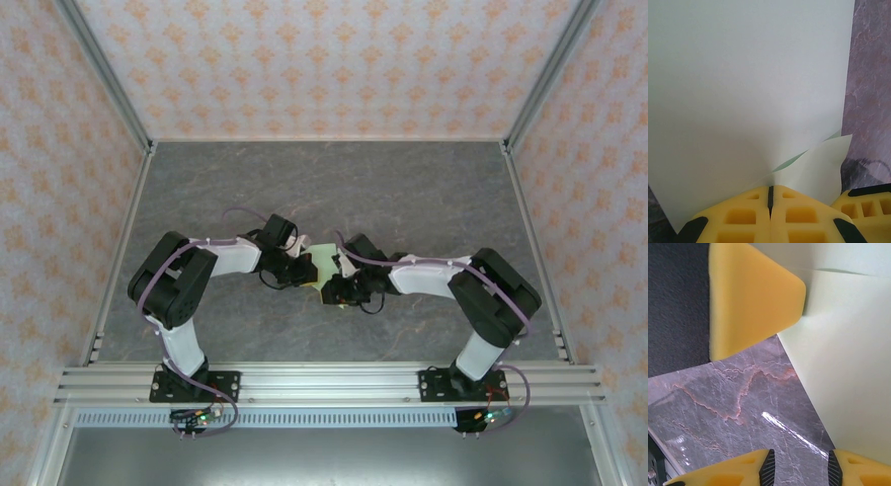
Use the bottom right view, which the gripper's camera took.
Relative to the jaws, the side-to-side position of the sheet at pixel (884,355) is 1.1 in right.
